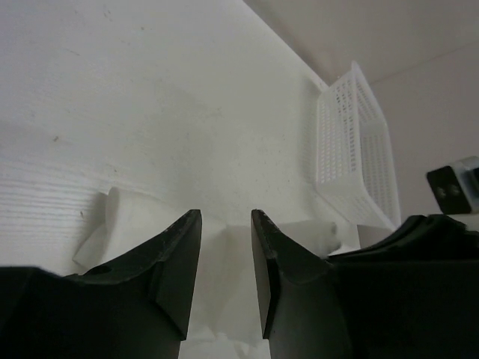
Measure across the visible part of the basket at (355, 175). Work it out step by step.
Physical span ≈ 33.5 cm
Edge pixels: (340, 77), (362, 224)
Span in pixels = √((362 − 340)² + (224 − 77)²) = 149 px
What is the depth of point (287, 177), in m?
0.515
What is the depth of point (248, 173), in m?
0.429
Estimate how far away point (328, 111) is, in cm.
65.0
